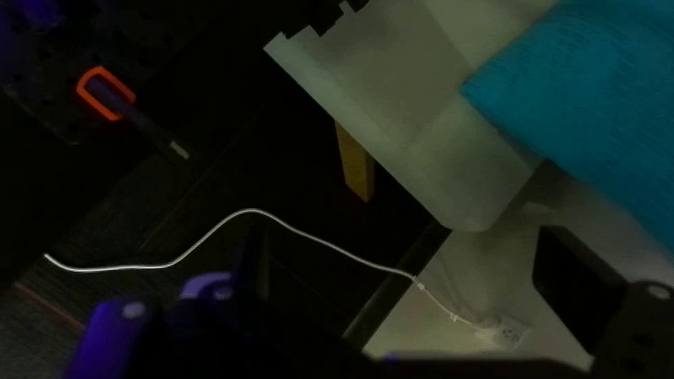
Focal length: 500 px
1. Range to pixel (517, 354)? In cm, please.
approximately 102.2 cm
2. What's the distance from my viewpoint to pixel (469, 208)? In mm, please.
approximately 1037 mm
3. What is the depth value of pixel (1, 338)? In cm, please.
approximately 117.6 cm
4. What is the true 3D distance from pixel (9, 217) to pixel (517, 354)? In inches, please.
approximately 37.2 in
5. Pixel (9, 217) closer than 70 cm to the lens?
yep
